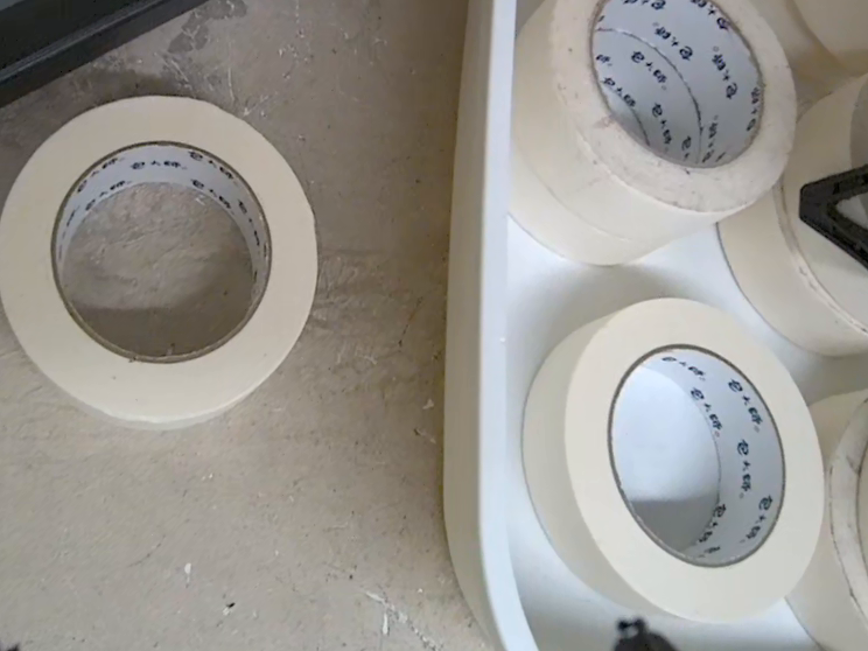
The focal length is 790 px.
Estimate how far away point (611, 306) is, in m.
0.365
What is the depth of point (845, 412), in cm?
34.0
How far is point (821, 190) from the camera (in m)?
0.327
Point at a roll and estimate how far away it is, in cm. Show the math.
Position in the image: (151, 138)
Edges: (43, 144), (271, 373)
Size in pixels = sqrt((271 - 43)^2 + (373 - 144)^2) = 323 px
Physical size ≈ 11.6 cm
Distance from the camera = focal length * physical size / size in pixels = 790 * 11.6 / 323 = 28.4 cm
